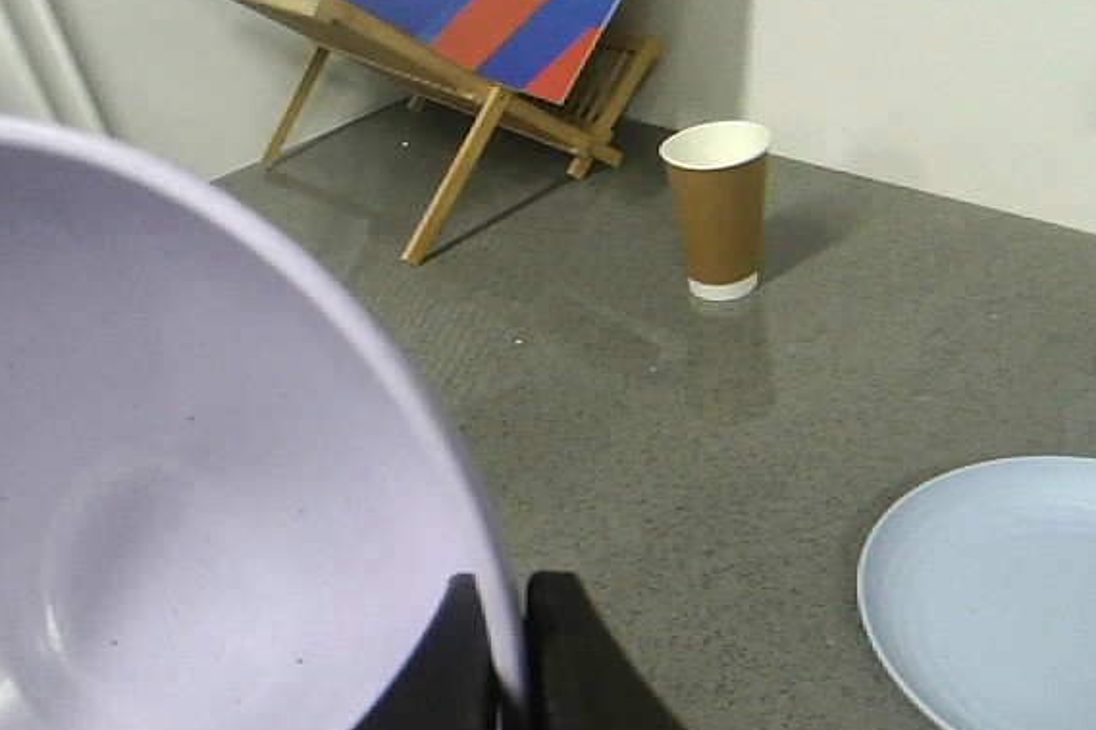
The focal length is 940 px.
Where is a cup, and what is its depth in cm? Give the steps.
Location: (713, 160)
Opposite edges: (715, 122), (715, 299)
Size in the image = 299 − 122 = 177 px
True size ≈ 14.9 cm
Depth = focal length × true size ÷ size in the image = 940 × 14.9 ÷ 177 = 79.1 cm
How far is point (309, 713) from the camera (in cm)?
15.1
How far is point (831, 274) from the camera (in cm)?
82.3
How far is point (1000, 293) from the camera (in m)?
0.76
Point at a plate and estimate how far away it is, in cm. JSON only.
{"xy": [1000, 569], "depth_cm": 53.3}
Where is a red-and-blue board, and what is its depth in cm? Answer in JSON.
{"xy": [524, 29], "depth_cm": 92.1}
